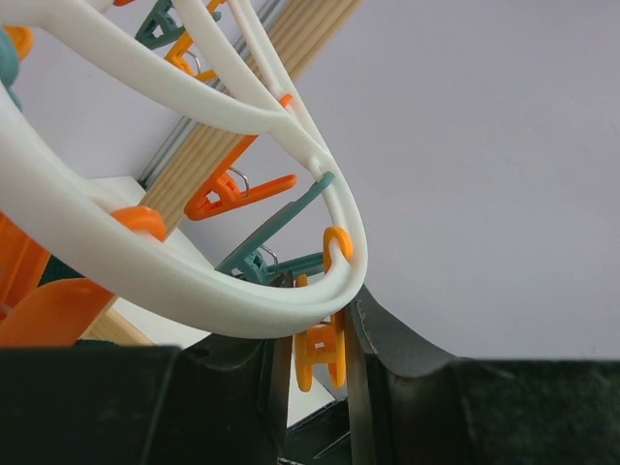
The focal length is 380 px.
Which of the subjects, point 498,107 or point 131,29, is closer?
point 131,29

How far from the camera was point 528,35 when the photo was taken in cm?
62.5

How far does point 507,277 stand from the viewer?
722 mm

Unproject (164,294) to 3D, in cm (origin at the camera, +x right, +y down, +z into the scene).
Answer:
(-2.9, 1.2, 7.3)

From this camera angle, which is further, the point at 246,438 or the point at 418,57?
the point at 418,57

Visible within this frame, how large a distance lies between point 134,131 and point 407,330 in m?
0.791

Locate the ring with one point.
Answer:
(194, 291)

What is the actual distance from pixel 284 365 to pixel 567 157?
2.362 feet

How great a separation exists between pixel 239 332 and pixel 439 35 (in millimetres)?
732

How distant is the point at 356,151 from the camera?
75.2cm

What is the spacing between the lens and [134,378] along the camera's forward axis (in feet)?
0.108

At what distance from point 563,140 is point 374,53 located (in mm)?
367

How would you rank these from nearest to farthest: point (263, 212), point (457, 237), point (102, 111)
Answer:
point (102, 111) < point (457, 237) < point (263, 212)

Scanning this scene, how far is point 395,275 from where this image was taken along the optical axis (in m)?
0.785

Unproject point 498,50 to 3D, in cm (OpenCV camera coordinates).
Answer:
(31.5, -31.3, 64.2)

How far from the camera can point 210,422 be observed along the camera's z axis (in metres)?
0.052

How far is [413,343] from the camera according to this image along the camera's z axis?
8.0cm

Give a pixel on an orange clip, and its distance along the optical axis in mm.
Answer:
(321,354), 133 mm

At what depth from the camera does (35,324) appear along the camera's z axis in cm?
9.9
